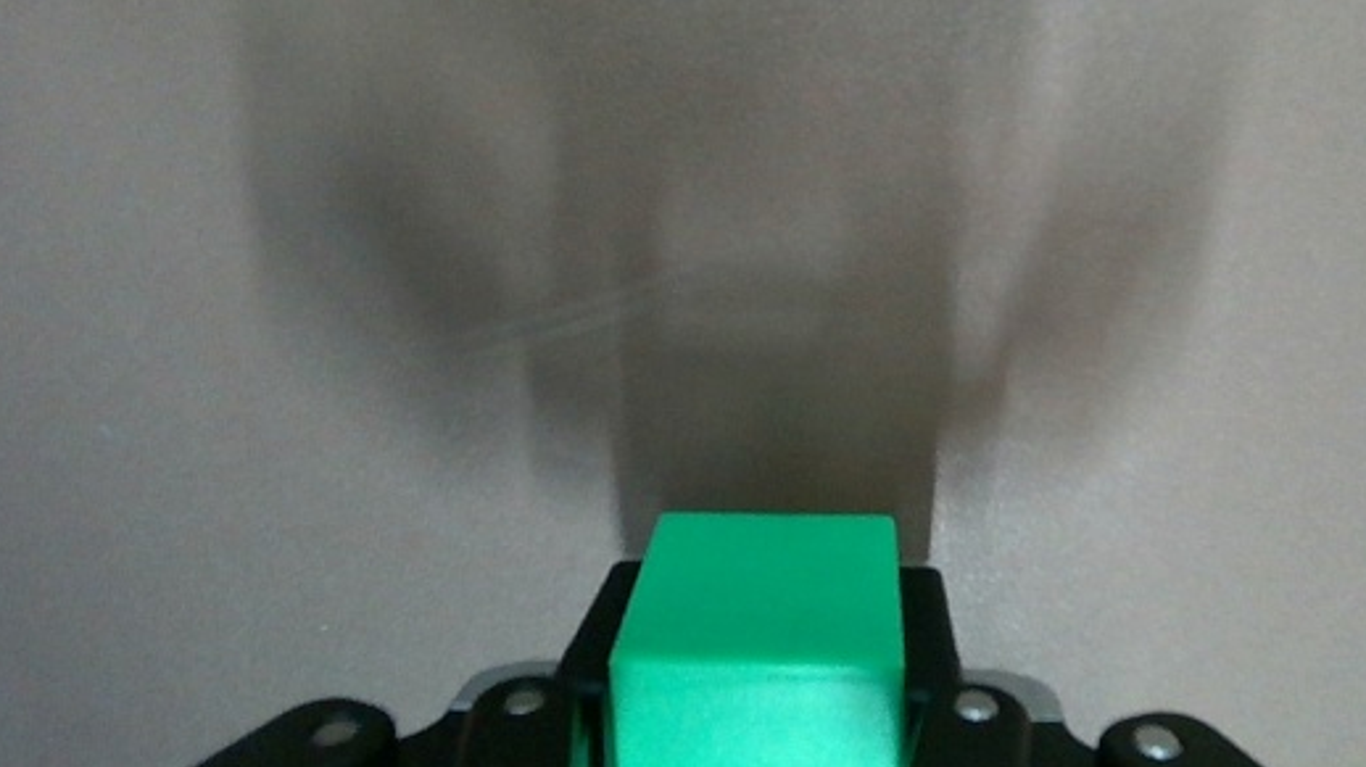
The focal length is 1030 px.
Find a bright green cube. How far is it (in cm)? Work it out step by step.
Pixel: (758, 665)
Opposite edges: (613, 702), (903, 702)
Size in the image = 903 - 613 = 290 px
Real size ≈ 3.3 cm
Distance from the camera = focal length · real size / size in the image = 1030 · 3.3 / 290 = 11.7 cm
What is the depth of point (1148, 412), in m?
0.164
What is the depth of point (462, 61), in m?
0.152
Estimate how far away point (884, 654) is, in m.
0.117
